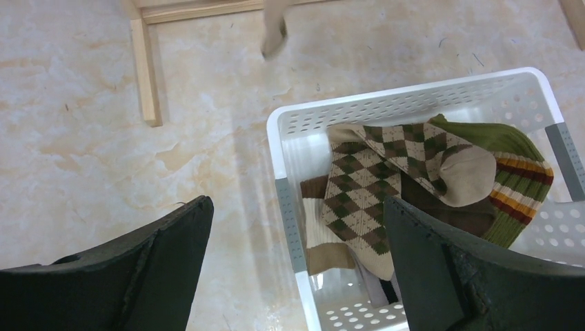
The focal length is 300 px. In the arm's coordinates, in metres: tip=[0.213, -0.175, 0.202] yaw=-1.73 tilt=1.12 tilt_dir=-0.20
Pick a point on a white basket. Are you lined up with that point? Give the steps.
White basket: pixel (283, 207)
Where the gripper would land if lowered straight down: (285, 219)
Offset right in the image ≈ -0.002 m
Offset up in the image ≈ 0.010 m
Image right, in the arm's axes = (cos(yaw), sin(yaw)) = (cos(-1.73), sin(-1.73)) = (-0.159, -0.987)
Image up, in the arm's axes = (-sin(yaw), cos(yaw)) = (0.987, -0.159)
Move = offset right × image right + offset up × image up = -0.002 × (-0.159, -0.987) + 0.010 × (0.987, -0.159) = (0.010, 0.000) m
Target = tip + move = (0.213, -0.175) + (0.010, 0.000) = (0.223, -0.175) m
Distance to move = √(0.010² + 0.000²) = 0.010 m
Lined up (within 0.02 m)? 0.010 < 0.02, so yes
